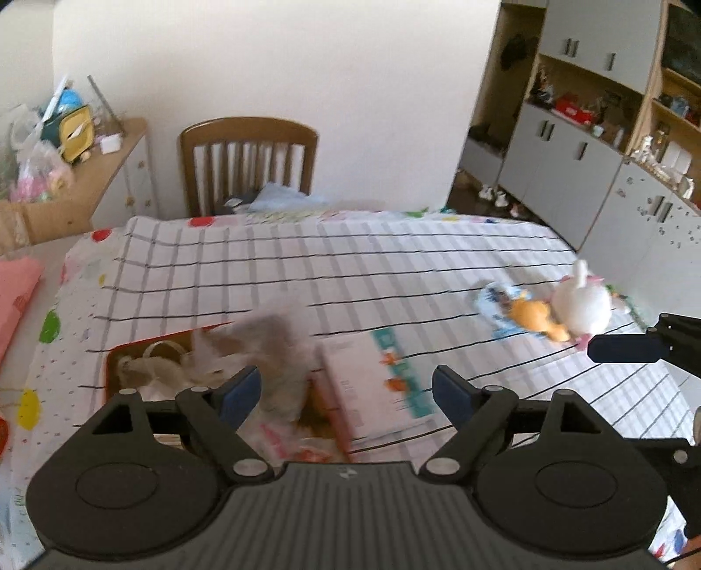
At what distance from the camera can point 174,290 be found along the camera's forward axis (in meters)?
0.385

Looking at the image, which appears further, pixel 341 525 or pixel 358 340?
pixel 358 340

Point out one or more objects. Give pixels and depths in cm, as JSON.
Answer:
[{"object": "small blue cloth", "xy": [492, 297], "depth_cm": 45.9}, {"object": "white plush", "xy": [580, 303], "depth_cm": 40.3}, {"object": "cluttered side cabinet", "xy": [86, 176], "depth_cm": 54.6}, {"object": "wooden chair", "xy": [249, 162], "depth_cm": 103.8}, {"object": "orange plush", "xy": [537, 318], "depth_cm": 40.7}, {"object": "red box", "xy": [107, 372], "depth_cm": 22.5}]

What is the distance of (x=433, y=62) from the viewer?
1004 millimetres

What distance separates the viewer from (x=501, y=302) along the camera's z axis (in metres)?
0.456

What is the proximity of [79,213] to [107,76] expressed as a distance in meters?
0.664

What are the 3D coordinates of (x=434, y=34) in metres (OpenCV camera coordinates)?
(0.324, -0.965, 0.918)

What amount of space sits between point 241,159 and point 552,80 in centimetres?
264.0

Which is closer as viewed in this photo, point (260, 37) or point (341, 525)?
point (341, 525)

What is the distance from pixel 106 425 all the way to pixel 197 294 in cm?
34.3

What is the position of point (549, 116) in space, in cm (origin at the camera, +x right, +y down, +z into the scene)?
(153.0, -133.6, 187.9)

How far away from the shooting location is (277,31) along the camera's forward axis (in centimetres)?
78.3

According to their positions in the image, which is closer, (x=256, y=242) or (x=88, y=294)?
(x=88, y=294)

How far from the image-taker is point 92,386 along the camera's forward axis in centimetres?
26.0

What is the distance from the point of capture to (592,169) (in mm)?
1670

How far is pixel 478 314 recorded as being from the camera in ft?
1.444

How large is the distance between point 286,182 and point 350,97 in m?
0.392

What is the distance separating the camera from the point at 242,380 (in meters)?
0.123
